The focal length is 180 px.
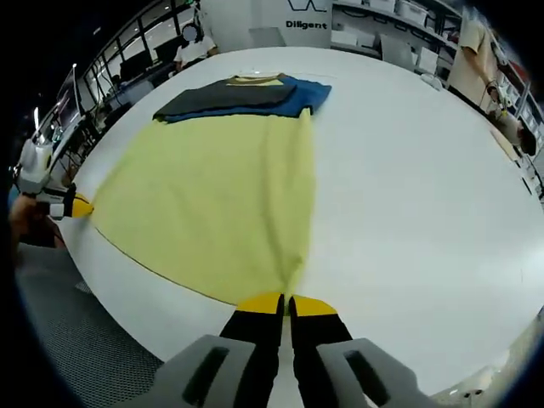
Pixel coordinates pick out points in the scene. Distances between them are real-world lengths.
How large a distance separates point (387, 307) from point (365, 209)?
0.293ft

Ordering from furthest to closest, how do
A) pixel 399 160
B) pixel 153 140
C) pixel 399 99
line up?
pixel 399 99
pixel 153 140
pixel 399 160

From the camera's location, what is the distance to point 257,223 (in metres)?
0.150

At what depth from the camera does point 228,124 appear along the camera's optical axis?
9.11 inches

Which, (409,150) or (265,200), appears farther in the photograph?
(409,150)

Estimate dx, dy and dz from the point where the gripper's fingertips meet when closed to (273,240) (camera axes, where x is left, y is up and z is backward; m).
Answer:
(0.018, 0.033, -0.013)

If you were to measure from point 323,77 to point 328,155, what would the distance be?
0.979ft

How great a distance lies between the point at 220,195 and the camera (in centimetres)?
16.8

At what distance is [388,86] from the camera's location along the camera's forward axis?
332 millimetres

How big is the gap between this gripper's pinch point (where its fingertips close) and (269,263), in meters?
0.027

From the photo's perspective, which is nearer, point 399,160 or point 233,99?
point 399,160

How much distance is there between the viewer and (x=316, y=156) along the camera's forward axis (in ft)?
0.616

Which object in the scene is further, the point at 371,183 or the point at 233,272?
the point at 371,183

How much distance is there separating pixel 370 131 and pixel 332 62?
1.511ft

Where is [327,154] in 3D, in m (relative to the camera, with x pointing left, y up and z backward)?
(-0.052, 0.066, -0.189)

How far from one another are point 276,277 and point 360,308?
2.73 inches

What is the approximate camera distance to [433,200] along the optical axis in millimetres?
154

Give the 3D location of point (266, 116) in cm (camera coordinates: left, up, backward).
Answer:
(2.2, 14.0, -23.4)

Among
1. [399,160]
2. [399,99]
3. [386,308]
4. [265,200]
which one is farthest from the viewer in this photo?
[399,99]

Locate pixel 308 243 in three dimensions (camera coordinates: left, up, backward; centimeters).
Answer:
(-2.1, -2.4, -14.0)

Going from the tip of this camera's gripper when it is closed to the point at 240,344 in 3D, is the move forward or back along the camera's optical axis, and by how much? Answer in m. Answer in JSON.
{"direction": "back", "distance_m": 0.071}

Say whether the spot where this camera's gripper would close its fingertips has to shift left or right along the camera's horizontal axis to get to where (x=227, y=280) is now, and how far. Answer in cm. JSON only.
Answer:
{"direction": "left", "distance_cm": 5.3}

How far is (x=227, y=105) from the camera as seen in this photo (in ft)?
0.834

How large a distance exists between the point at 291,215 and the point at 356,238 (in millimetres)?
59

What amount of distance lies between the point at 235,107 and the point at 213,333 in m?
0.306

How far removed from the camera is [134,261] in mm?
137

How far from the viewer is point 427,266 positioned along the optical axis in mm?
120
